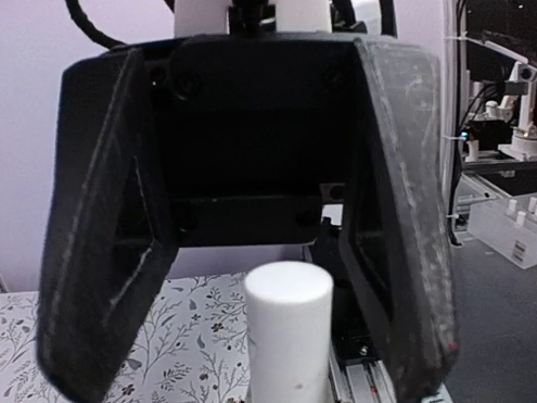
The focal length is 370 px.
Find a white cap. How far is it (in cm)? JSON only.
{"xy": [288, 293], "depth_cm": 5.8}
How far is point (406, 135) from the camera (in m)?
0.066
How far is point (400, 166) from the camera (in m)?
0.062
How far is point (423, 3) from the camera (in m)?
0.522
